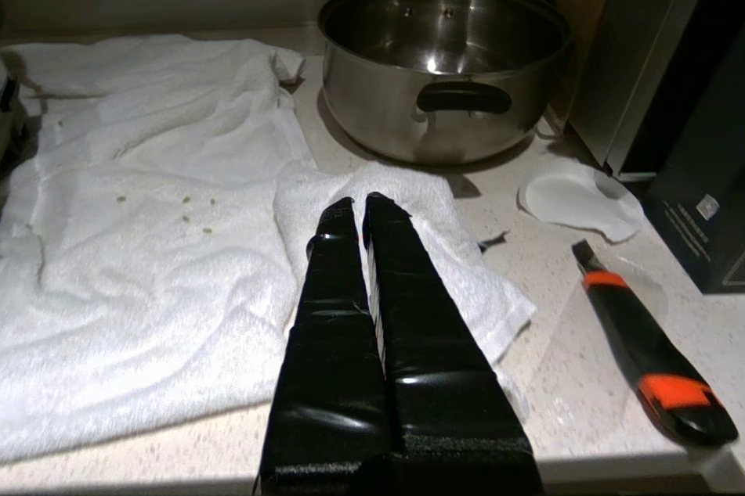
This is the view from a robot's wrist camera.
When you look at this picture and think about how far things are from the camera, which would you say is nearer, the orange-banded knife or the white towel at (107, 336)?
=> orange-banded knife
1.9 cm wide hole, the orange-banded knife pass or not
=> No.
